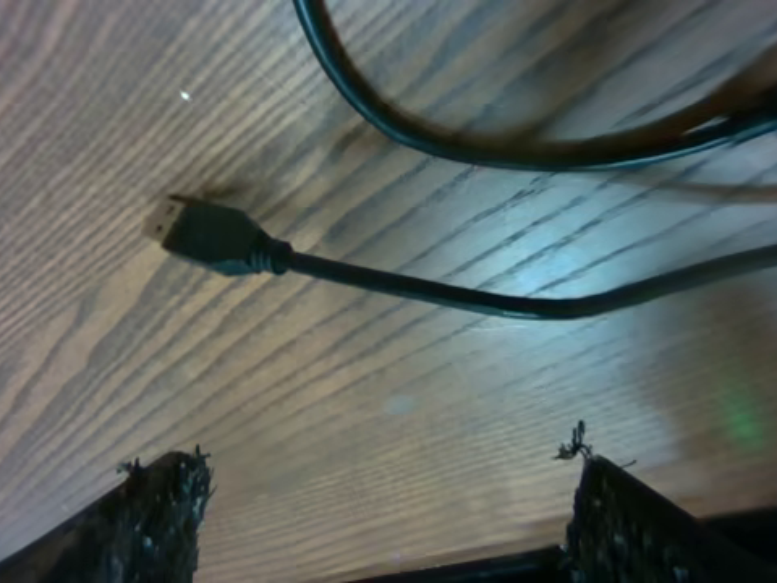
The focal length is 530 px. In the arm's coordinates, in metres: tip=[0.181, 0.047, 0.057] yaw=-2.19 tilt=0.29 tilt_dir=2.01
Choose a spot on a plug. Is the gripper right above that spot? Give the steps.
Plug: pixel (208, 232)
Spot straight below the gripper: (431, 265)
Offset right in the image ≈ -0.055 m
Offset up in the image ≈ 0.016 m
Image right, in the arm's axes = (cos(yaw), sin(yaw)) = (cos(-2.19), sin(-2.19)) = (-0.580, -0.814)
Image up, in the arm's axes = (-sin(yaw), cos(yaw)) = (0.814, -0.580)
Move = offset right * image right + offset up * image up = -0.055 * (-0.580, -0.814) + 0.016 * (0.814, -0.580) = (0.045, 0.035) m
New position = tip + move = (0.181, 0.047) + (0.045, 0.035) = (0.226, 0.082) m
Length of the move = sqrt(0.045^2 + 0.035^2) = 0.057 m
Lined up (within 0.02 m)? 0.057 >= 0.02, so no
